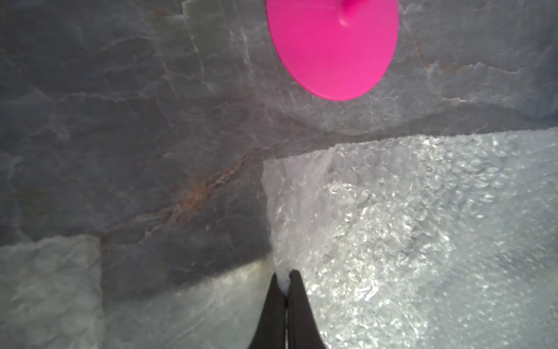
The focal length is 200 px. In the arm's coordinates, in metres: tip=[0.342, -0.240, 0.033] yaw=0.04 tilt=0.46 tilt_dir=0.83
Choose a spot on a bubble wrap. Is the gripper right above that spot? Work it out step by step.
Bubble wrap: at (413, 226)
Going straight down, the gripper lands at: (271, 262)
Offset right in the picture ≈ 0.096 m
Offset up in the picture ≈ 0.010 m
Picture right, in the arm's axes = (cos(yaw), sin(yaw)) = (cos(0.04), sin(0.04)) = (0.999, 0.040)
Picture up, in the arm's axes = (-sin(yaw), cos(yaw)) = (-0.040, 0.999)
Move = offset right × picture right + offset up × picture up = 0.096 × (0.999, 0.040) + 0.010 × (-0.040, 0.999) = (0.096, 0.014) m
New position = tip + move = (0.342, -0.240) + (0.096, 0.014) = (0.438, -0.226) m
Length of the move = √(0.096² + 0.014²) = 0.097 m
Lined up (within 0.02 m)? 0.097 ≥ 0.02, so no
